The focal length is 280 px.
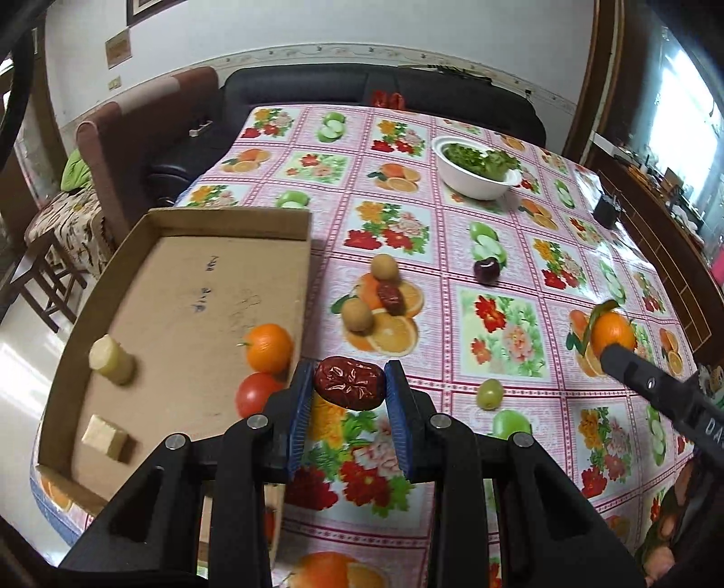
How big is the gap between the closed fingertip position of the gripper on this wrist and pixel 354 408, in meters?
0.024

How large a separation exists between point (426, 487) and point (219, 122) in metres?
1.765

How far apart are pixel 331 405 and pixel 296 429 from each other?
11.4cm

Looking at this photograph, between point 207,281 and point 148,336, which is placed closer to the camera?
point 148,336

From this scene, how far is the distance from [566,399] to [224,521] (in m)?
0.277

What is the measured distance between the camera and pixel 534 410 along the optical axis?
7.24 inches

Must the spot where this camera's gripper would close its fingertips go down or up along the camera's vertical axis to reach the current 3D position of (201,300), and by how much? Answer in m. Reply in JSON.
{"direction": "up", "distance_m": 0.031}

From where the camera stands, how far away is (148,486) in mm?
47

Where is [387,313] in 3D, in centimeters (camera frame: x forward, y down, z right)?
(24.2, 1.4, 3.4)

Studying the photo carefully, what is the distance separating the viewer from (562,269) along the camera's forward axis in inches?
11.66

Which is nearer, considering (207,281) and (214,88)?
(207,281)

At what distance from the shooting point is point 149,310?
0.711 feet

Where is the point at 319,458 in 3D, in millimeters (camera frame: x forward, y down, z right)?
(164, 109, -19)

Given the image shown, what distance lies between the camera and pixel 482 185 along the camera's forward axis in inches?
12.95

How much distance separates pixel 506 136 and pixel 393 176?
1.126 feet

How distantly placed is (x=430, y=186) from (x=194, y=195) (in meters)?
0.353

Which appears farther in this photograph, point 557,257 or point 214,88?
point 214,88

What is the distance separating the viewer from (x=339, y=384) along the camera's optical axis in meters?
0.108

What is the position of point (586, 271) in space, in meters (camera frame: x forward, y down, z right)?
(0.297, -0.037, 0.350)

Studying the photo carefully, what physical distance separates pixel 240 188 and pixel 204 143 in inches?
44.75

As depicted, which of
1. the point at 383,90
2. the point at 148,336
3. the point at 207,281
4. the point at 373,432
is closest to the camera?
the point at 373,432

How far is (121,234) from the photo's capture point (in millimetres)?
1036

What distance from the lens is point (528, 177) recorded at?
0.436 metres

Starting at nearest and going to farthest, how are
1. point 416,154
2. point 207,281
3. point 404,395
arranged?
point 404,395 → point 207,281 → point 416,154

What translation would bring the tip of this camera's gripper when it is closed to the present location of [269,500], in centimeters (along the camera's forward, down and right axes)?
(0.5, 9.3, -4.9)

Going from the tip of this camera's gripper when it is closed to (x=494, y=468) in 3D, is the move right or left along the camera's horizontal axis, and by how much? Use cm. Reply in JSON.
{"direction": "right", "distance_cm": 4.4}

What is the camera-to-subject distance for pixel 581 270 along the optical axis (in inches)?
11.68
